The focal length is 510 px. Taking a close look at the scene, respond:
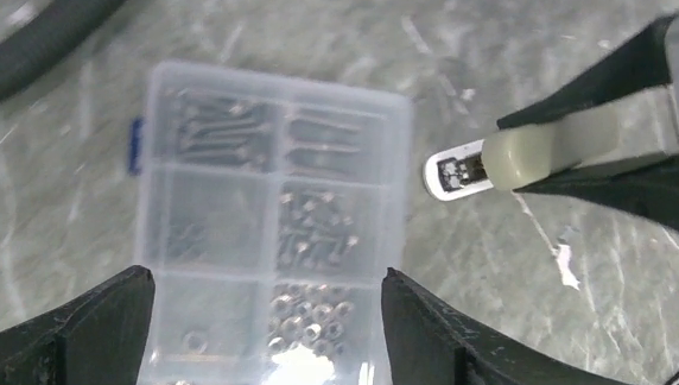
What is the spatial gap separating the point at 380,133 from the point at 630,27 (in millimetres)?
226

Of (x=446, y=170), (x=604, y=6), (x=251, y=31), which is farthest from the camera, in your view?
(x=604, y=6)

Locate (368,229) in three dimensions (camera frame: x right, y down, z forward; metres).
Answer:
(0.014, 0.020, 0.268)

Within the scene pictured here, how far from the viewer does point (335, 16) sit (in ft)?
1.014

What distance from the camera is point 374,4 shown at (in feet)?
1.041

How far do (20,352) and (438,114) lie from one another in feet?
0.938

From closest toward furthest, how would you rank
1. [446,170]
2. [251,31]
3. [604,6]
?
1. [251,31]
2. [446,170]
3. [604,6]

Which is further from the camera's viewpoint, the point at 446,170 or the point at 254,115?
the point at 446,170

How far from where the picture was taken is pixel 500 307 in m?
0.342

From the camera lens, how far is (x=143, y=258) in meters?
0.234

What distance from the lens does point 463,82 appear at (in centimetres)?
33.6

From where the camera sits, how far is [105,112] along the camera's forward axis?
0.265 meters

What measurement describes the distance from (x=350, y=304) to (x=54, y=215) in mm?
165

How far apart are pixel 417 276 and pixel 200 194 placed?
0.149 m

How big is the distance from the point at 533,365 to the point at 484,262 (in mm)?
264

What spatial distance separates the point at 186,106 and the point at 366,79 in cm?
11.8

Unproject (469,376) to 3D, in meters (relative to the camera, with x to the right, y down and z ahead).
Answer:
(0.020, 0.028, 0.080)

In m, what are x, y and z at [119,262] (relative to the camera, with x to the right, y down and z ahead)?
(-0.119, 0.037, 0.265)

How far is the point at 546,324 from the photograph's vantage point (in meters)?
0.353

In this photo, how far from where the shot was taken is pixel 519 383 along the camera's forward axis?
0.071m

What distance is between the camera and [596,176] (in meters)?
0.237

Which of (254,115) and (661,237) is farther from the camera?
(661,237)

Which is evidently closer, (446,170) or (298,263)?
(298,263)
